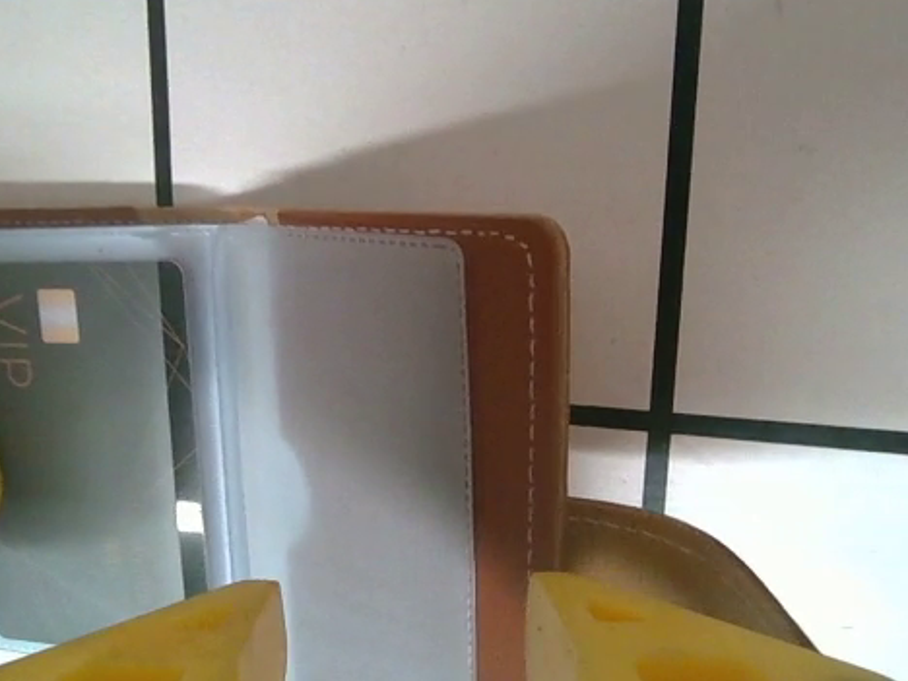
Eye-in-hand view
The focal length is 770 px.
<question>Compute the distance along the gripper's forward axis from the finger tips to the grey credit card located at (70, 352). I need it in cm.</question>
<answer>roughly 6.7 centimetres</answer>
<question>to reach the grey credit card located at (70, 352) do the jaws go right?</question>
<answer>no</answer>
